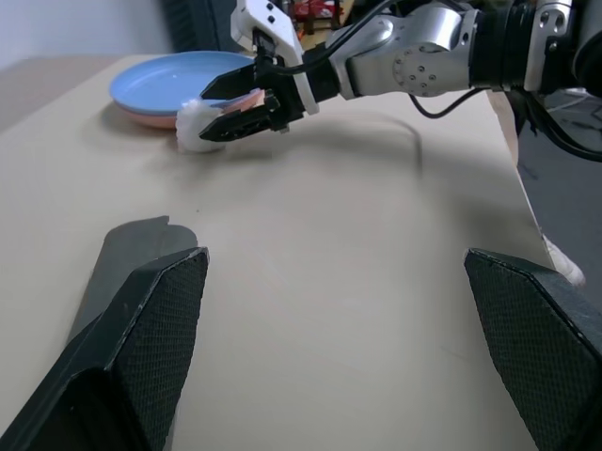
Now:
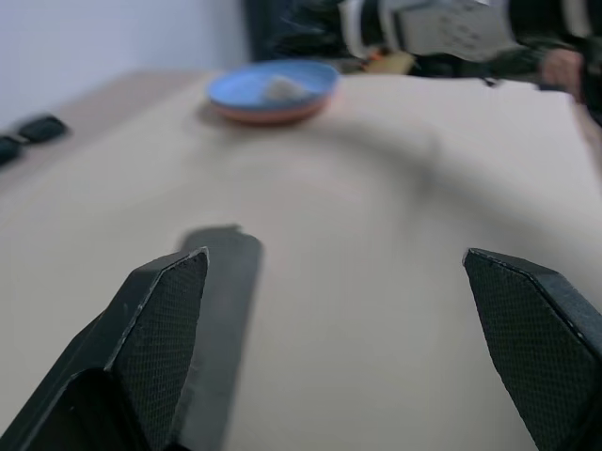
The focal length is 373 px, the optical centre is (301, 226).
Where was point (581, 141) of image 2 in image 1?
[485, 106]
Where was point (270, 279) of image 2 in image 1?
hidden
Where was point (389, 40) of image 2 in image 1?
moved
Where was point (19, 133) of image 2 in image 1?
out of view
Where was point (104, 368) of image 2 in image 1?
on the gripper
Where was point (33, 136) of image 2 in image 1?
out of view
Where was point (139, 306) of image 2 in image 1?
on the gripper
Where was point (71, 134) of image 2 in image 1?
out of view
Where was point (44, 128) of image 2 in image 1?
out of view
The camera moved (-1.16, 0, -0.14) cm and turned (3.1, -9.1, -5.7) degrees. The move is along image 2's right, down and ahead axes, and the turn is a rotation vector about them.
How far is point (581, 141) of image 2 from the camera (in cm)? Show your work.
Match in image 1: (485, 106)
Lens distortion: small
Corrected for the turn = (485, 106) rotated by (-3.1, 9.1, 5.7) degrees = (573, 140)
Parallax in x = 573 − 581 = -8 px, too small to triangulate
Depth ≈ 41.6 cm
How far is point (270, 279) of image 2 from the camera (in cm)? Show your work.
Match in image 1: hidden, so can't triangulate
Depth ≈ 27.8 cm
